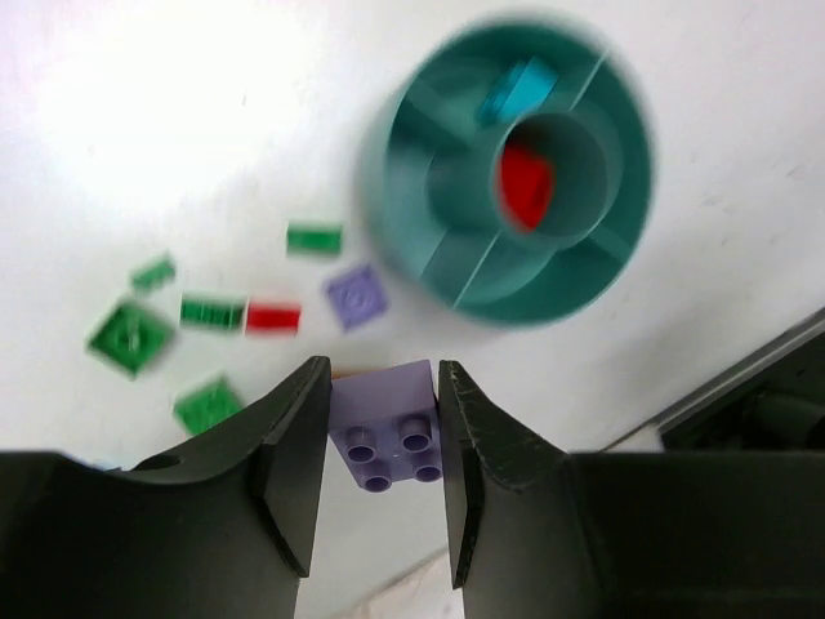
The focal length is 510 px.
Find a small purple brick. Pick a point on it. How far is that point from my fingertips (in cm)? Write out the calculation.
Where the fingertips would meet: pixel (384, 371), depth ≈ 14.9 cm
Small purple brick: pixel (387, 432), depth ≈ 14.3 cm
Ahead = object depth - fingertip depth = 14.3 - 14.9 = -0.6 cm
Right of the fingertips ≈ 0.1 cm
Down from the fingertips ≈ 1.7 cm
Straight-line distance = √(ahead² + right² + down²) = √((-0.6)² + 0.1² + 1.7²) = 1.8 cm
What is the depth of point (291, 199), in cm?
31.1
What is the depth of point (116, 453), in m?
0.310
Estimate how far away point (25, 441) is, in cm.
29.5
